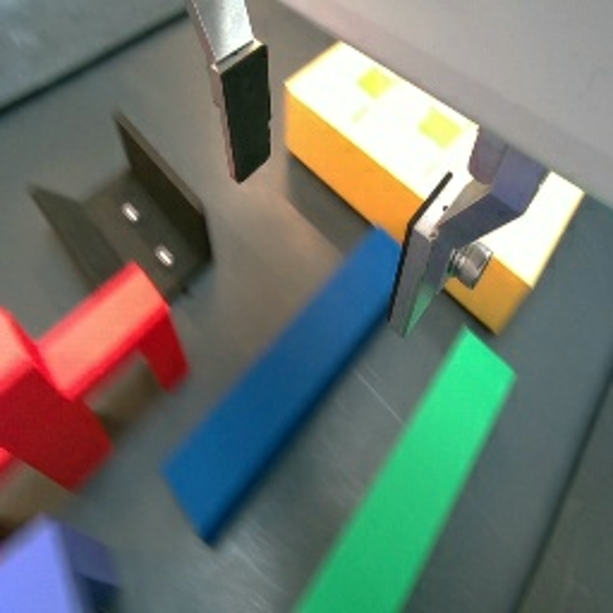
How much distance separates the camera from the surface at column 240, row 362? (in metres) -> I'd say 0.277 metres.
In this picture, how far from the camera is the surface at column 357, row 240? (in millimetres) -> Approximately 329 millimetres.
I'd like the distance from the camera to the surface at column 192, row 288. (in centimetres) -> I'd say 30.2 centimetres.
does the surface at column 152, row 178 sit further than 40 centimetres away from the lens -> No.
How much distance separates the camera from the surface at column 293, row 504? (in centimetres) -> I'd estimate 23.7 centimetres.
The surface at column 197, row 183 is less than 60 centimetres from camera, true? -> Yes.
